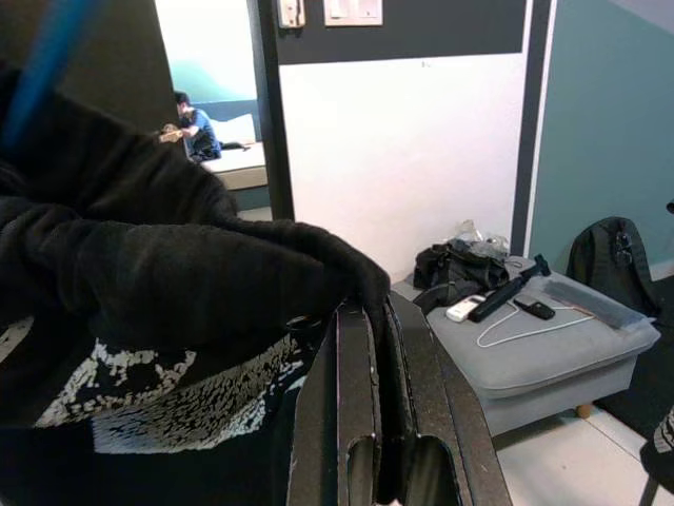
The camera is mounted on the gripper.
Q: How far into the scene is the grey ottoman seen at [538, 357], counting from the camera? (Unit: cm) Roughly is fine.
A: Approximately 94 cm.
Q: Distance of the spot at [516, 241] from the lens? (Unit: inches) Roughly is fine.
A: Approximately 57 in.
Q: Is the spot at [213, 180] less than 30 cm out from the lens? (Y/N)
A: Y.
